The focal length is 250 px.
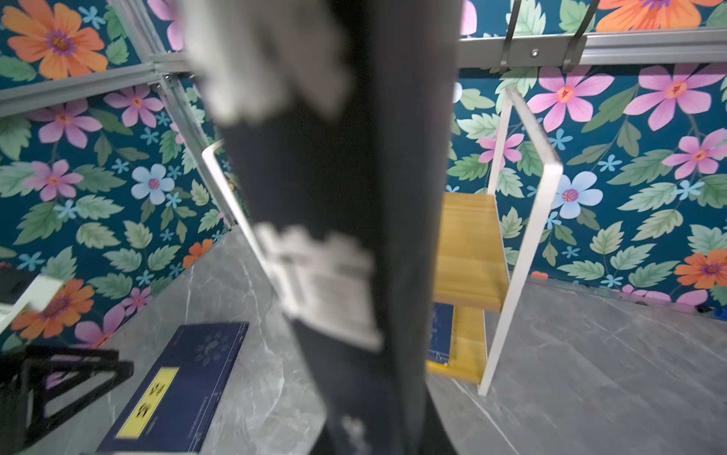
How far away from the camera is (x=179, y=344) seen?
1.544 feet

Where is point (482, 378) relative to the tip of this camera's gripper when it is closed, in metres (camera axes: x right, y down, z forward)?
(0.150, 0.166, 0.278)

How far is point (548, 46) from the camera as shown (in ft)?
1.06

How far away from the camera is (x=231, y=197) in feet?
0.86

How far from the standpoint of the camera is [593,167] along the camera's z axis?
42.0 cm

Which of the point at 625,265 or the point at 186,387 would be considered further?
the point at 625,265

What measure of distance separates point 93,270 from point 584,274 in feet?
3.33

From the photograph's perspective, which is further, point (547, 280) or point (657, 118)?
point (547, 280)

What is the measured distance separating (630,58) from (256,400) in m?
0.68

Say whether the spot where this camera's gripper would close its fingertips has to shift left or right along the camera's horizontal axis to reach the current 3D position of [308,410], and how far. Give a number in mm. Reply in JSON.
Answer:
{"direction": "left", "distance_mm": 108}

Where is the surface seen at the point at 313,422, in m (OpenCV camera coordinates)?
(-0.098, 0.281, 0.379)

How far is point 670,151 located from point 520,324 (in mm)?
336

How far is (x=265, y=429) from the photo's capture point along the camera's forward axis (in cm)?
37.7

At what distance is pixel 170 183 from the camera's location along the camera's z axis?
0.64m

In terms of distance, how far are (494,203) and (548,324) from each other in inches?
9.76

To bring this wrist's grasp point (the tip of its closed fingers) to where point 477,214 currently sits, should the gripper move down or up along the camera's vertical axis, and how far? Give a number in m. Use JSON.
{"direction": "up", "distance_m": 0.057}

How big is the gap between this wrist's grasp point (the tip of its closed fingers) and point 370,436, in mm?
35

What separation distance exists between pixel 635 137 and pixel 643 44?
0.437 feet

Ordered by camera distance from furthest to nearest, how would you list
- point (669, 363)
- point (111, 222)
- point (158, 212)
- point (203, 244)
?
point (203, 244) → point (158, 212) → point (111, 222) → point (669, 363)

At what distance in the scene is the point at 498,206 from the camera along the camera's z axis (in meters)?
0.51

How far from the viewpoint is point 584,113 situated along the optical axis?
0.38 m

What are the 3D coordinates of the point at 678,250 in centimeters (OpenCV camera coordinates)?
(52.0, 5.1, 44.4)

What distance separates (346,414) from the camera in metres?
0.06

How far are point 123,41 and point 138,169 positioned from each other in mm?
239

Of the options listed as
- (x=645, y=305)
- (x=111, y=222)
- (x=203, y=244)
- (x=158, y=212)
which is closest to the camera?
(x=645, y=305)

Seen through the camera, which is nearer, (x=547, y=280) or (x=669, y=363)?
(x=669, y=363)

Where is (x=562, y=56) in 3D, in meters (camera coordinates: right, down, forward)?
(0.231, -0.194, 0.325)
